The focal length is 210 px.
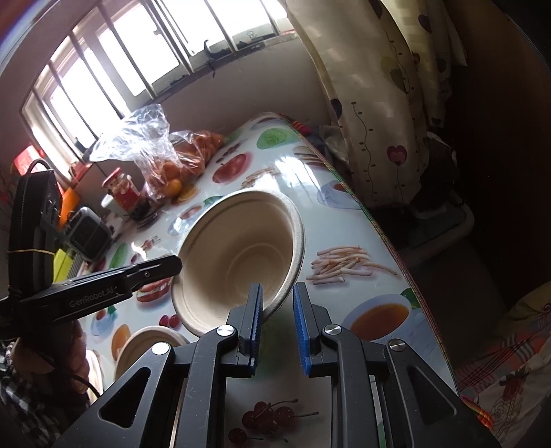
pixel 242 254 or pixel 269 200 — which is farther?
pixel 242 254

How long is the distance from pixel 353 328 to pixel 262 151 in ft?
1.106

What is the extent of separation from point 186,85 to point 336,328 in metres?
0.679

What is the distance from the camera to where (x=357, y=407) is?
4.0cm

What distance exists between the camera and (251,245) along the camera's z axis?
0.210m

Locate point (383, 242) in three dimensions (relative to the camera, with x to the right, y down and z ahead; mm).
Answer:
(107, 8, 191)

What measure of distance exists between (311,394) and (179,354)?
4.74 inches

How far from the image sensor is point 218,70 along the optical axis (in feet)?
1.503

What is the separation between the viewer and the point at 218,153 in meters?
0.493

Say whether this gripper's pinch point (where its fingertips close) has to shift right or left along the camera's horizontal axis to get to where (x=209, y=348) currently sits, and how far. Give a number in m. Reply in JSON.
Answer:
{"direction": "left", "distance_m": 0.024}

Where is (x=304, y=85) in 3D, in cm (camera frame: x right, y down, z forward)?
(8.8, -44.8, 52.2)

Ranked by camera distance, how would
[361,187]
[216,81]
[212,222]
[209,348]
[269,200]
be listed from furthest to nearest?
[216,81]
[361,187]
[212,222]
[269,200]
[209,348]

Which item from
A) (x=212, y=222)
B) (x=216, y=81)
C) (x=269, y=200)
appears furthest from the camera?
(x=216, y=81)

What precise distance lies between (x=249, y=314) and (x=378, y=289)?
120mm

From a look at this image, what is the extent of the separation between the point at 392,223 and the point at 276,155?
421mm

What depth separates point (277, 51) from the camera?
440mm

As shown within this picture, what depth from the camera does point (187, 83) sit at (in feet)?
1.539

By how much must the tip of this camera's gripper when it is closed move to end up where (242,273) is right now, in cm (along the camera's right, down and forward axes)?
(-3.2, 0.1, 7.2)

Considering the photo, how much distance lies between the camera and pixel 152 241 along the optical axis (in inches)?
14.35

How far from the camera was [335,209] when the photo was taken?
23.1 cm

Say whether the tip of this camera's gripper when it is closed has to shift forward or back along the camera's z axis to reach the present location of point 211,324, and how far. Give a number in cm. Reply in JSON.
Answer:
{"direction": "forward", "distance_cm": 2.0}

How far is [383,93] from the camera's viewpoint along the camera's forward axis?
279 millimetres

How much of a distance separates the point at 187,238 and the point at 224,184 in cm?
20.0

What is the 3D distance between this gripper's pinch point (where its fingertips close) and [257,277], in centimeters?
6.5

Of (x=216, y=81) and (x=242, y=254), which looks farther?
(x=216, y=81)

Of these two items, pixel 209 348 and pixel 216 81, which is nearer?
pixel 209 348

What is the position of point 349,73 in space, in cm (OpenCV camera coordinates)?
(13.6, -29.3, 28.9)
